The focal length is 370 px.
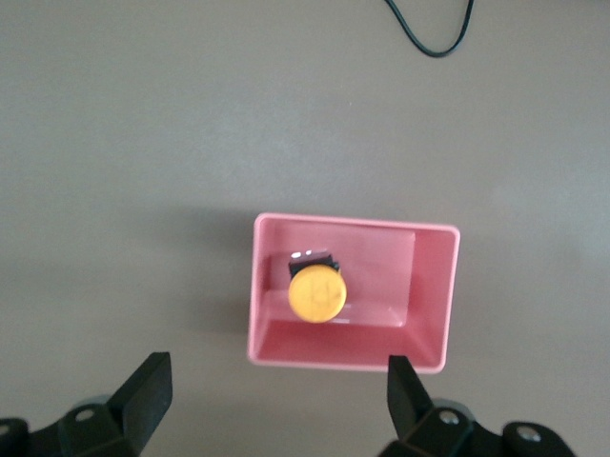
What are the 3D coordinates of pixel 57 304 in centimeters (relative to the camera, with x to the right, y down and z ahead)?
(-21.9, 6.5, 32.0)

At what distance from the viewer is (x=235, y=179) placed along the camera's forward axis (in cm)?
31.7

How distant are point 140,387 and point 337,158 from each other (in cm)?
24.1

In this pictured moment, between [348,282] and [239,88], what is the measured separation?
19.2 centimetres

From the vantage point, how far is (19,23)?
0.975ft

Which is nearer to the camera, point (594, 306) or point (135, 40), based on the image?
point (135, 40)

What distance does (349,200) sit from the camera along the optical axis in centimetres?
32.2

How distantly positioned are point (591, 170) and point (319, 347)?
289 mm

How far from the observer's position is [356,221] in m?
0.26

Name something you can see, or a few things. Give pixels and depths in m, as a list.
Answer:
- yellow button [316,296]: 0.246 m
- pink bin [431,287]: 0.290 m

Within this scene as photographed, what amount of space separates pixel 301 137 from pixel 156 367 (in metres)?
0.23

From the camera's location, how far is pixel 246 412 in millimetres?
337

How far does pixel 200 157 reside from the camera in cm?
31.4

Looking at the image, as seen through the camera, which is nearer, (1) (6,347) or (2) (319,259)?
(2) (319,259)

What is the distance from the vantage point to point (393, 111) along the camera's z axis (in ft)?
1.04

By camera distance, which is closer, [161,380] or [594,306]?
[161,380]

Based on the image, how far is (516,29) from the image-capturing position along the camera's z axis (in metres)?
0.31

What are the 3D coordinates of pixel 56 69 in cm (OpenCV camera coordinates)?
(-20.7, -13.3, 30.2)
